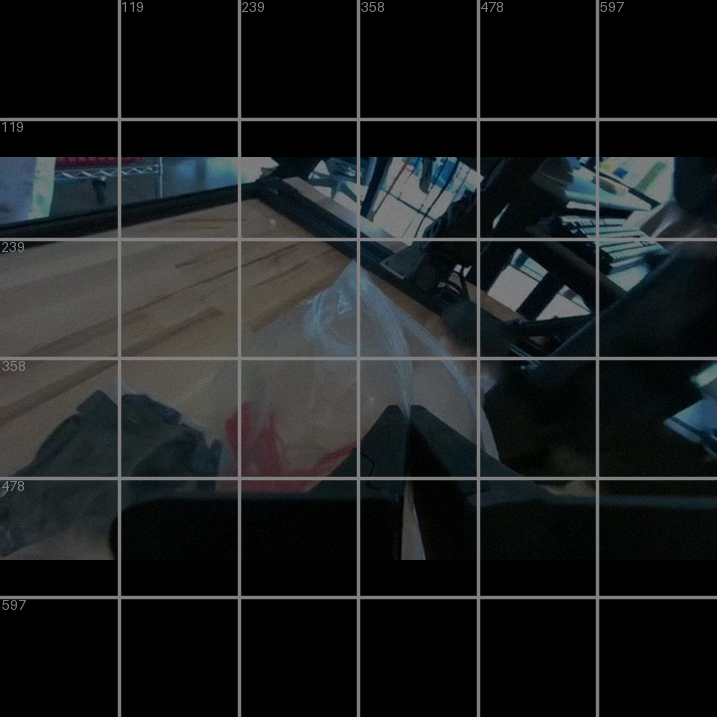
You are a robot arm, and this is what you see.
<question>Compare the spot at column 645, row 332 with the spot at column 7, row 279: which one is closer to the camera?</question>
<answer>spot at column 645, row 332</answer>
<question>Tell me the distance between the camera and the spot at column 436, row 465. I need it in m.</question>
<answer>0.069</answer>
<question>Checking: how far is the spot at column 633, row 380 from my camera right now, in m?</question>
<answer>0.180</answer>
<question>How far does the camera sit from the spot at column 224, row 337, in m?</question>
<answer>0.420</answer>
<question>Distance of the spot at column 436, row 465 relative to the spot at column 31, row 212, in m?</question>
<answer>1.538</answer>
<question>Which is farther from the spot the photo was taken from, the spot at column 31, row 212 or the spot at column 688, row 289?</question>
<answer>spot at column 31, row 212</answer>
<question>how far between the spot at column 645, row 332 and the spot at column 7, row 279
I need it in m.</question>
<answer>0.546</answer>
